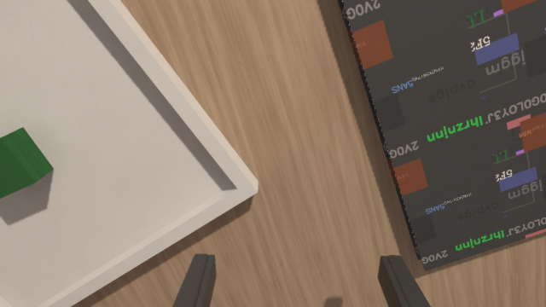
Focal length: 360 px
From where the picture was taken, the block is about 15.4 cm away.
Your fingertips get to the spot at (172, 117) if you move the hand 5.6 cm left, 5.6 cm up and 3.3 cm forward.
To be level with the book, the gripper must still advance 3.0 cm.
